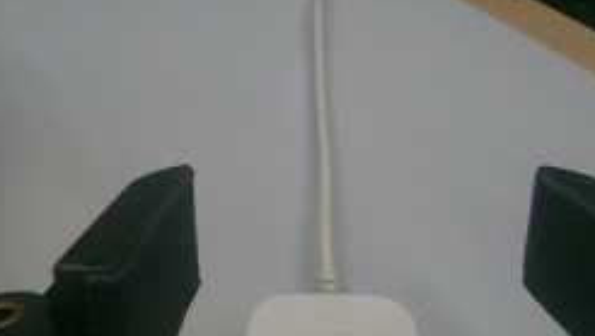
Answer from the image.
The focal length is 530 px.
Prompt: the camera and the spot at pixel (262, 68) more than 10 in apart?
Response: yes

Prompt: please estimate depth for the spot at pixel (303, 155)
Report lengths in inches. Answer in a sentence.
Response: Measured from the camera, the spot at pixel (303, 155) is 12.7 in away.

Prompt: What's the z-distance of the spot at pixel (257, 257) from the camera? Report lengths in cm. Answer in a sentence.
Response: The depth of the spot at pixel (257, 257) is 26.8 cm.

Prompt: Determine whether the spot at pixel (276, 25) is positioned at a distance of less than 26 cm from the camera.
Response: no

